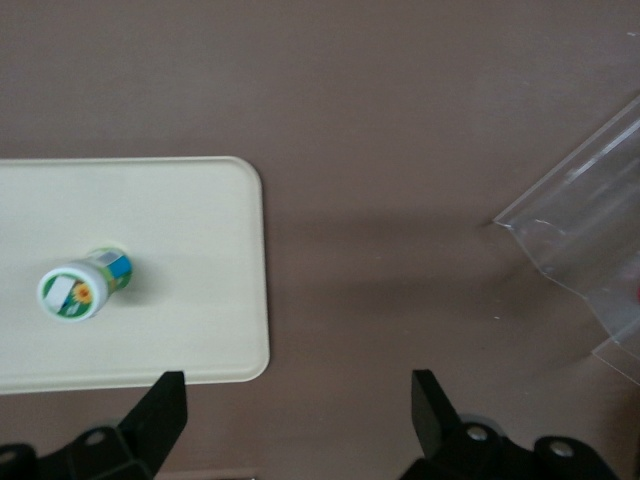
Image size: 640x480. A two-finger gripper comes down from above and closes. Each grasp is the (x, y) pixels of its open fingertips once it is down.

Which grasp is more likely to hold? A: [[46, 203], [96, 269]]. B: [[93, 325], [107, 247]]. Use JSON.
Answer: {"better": "B", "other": "finger_hits_object"}

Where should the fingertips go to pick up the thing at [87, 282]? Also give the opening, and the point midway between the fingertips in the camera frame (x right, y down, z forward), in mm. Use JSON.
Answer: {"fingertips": [[60, 253], [111, 314]], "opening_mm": 77, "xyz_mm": [-238, 44, 383]}

